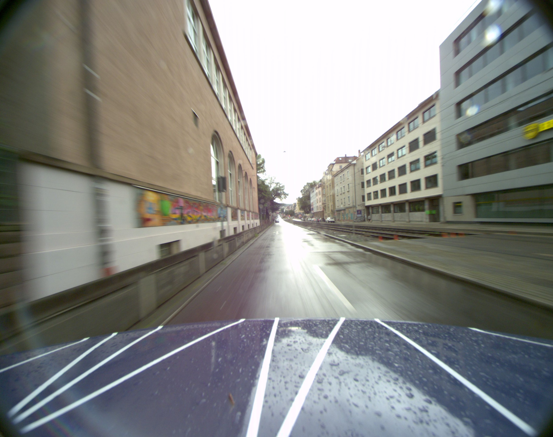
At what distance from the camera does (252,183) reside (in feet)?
106

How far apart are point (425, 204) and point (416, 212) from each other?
72.6 inches

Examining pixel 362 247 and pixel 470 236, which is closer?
pixel 362 247

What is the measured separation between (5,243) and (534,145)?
2700 cm

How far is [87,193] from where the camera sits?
426 centimetres

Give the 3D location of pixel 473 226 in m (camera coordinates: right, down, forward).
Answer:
(18.01, 0.49, 17.89)

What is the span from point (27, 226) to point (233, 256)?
5.82 m

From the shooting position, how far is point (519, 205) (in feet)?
121

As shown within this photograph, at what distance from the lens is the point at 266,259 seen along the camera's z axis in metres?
8.02

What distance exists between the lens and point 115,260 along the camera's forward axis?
477cm

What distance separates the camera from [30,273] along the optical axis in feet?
10.4

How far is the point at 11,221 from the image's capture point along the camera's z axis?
125 inches

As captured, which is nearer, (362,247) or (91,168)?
(91,168)

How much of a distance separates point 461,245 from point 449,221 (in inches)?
816

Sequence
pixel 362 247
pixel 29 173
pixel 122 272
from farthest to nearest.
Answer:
pixel 362 247 > pixel 122 272 > pixel 29 173

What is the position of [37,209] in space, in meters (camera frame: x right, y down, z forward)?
(-4.17, -0.20, 3.37)

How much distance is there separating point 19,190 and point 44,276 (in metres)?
1.48

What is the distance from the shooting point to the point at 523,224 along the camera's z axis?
16.4m

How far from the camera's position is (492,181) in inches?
635

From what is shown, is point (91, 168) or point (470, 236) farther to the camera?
point (470, 236)

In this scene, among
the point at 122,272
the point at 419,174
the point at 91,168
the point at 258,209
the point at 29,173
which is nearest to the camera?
the point at 29,173

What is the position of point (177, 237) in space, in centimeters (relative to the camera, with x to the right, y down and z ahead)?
(-400, 66, 778)

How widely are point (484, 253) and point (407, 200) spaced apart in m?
28.8
